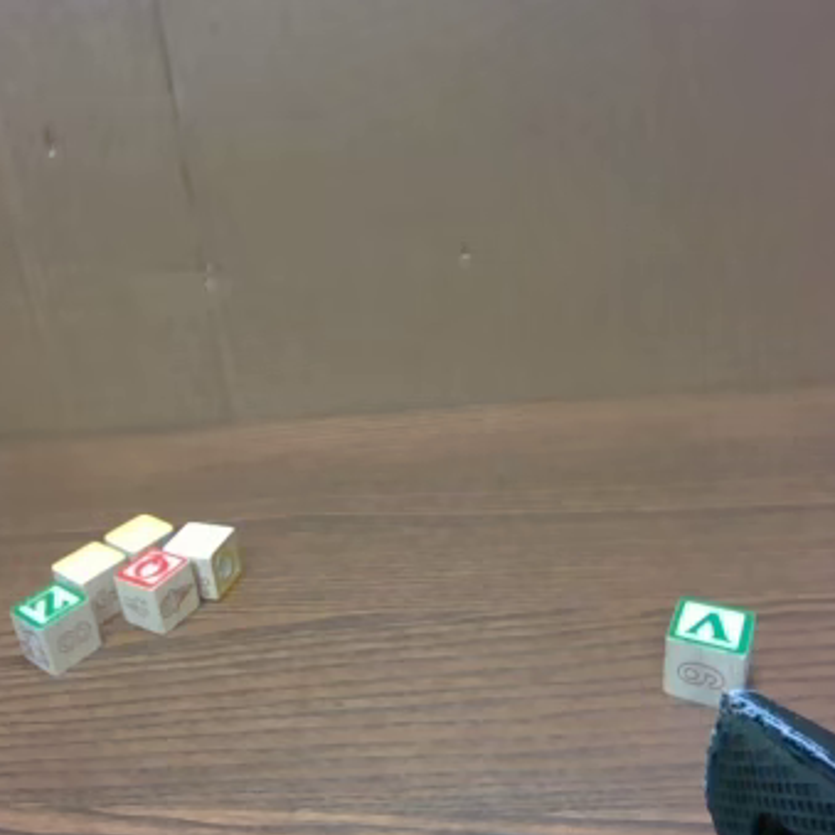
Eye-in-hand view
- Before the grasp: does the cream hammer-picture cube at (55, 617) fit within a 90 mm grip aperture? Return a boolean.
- true
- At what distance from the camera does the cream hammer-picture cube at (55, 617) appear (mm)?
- I'd say 392 mm.
